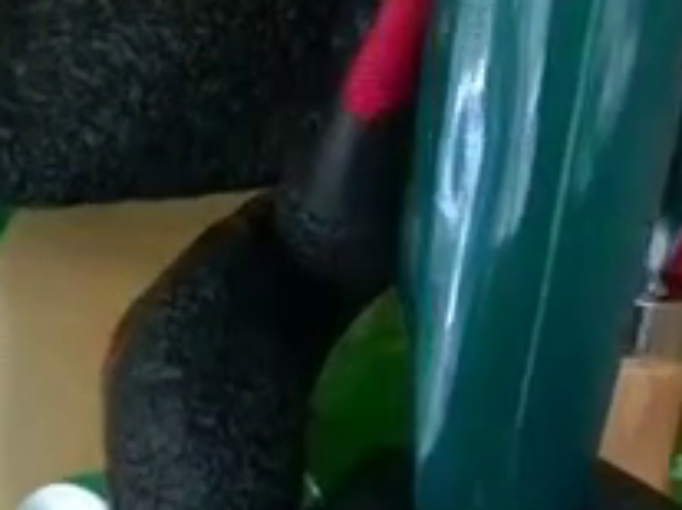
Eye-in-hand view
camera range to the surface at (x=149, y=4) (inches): 4.6
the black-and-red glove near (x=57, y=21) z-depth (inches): 4.5
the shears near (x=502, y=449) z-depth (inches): 3.2
